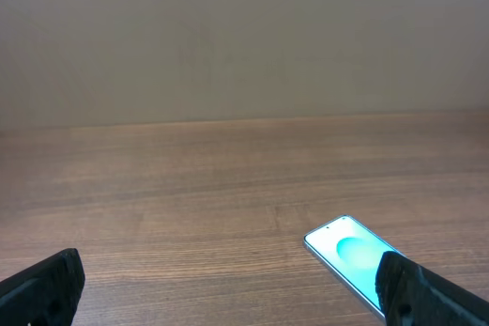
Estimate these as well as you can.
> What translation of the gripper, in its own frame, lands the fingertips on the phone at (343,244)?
right: 4.4 inches, down: 5.8 inches, forward: 6.8 inches
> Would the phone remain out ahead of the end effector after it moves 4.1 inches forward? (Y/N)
Y
